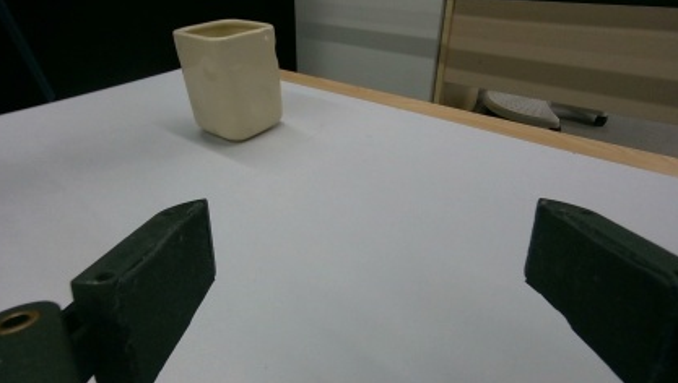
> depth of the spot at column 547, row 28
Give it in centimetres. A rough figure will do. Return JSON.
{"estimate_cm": 117}
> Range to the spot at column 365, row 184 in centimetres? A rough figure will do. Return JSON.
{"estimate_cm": 31}
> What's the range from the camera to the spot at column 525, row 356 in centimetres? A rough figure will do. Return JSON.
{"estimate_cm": 18}
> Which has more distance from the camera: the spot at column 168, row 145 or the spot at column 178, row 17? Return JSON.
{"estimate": "spot at column 178, row 17"}
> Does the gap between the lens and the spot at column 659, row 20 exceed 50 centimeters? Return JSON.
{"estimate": true}
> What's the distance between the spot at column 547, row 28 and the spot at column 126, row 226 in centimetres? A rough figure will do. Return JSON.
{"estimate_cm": 138}
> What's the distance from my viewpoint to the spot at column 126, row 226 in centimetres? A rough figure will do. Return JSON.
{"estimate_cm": 27}
